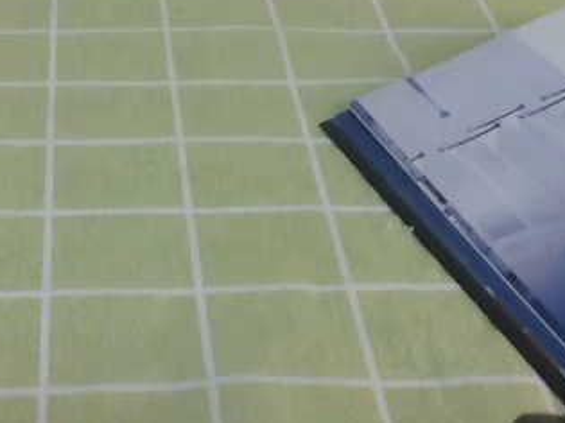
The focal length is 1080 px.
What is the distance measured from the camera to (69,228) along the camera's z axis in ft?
1.254

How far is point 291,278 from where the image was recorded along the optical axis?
14.75 inches

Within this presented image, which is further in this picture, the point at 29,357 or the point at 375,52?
the point at 375,52

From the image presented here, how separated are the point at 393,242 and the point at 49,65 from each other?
0.573ft

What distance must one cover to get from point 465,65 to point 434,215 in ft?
0.295

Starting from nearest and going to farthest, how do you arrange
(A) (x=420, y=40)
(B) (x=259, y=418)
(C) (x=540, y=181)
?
(B) (x=259, y=418) → (C) (x=540, y=181) → (A) (x=420, y=40)

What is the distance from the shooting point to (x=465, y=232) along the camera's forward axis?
0.394 metres

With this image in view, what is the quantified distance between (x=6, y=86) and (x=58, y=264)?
11.6 centimetres

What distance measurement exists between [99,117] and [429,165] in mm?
133

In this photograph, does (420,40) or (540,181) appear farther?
(420,40)

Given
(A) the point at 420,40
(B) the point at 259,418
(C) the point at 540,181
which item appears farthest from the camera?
(A) the point at 420,40

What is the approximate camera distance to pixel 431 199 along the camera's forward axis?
1.335ft

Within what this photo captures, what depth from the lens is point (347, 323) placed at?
1.182 feet

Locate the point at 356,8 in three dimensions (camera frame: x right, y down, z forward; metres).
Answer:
(0.035, -0.099, 0.533)

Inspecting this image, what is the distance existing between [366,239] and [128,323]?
97mm

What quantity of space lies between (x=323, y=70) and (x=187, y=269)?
0.149 meters

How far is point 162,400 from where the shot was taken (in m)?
0.325

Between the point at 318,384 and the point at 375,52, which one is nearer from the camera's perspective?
the point at 318,384

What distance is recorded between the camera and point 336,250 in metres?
0.389

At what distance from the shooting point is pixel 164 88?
460 mm

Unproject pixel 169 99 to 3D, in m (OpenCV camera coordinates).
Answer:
(-0.047, -0.047, 0.454)

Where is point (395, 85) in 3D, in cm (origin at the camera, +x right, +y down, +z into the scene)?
(4.7, -5.3, 45.9)

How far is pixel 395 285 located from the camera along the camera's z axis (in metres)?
0.378
